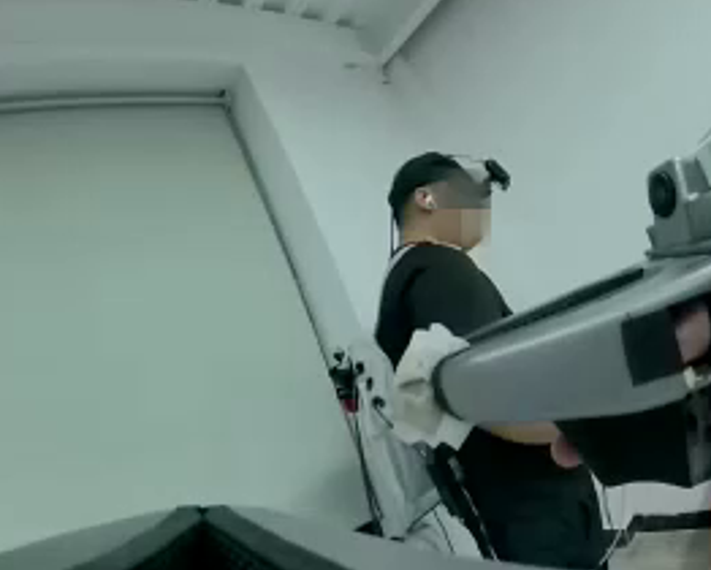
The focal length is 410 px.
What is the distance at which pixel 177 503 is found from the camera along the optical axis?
104.4 cm

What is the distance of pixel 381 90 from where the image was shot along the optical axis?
2360mm

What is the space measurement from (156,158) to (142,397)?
968mm

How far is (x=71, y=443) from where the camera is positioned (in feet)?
3.010

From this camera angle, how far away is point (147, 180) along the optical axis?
141.1cm

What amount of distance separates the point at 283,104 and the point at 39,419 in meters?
1.613

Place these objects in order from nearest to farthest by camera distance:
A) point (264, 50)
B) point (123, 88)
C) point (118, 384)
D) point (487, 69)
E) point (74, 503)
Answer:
1. point (74, 503)
2. point (118, 384)
3. point (123, 88)
4. point (264, 50)
5. point (487, 69)

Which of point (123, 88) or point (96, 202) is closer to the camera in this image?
point (96, 202)

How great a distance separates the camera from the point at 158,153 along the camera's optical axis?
4.894 ft

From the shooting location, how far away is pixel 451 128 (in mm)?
2374

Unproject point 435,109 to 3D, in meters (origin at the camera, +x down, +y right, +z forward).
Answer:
(-1.004, 0.501, 2.423)

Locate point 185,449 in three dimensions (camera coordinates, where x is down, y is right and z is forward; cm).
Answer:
(51.7, -49.6, 112.8)

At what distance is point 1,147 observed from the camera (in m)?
1.079

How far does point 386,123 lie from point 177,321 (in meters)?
1.566

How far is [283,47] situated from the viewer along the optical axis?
6.232ft

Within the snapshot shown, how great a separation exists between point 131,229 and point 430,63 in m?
1.996

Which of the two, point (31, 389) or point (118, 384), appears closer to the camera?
point (31, 389)
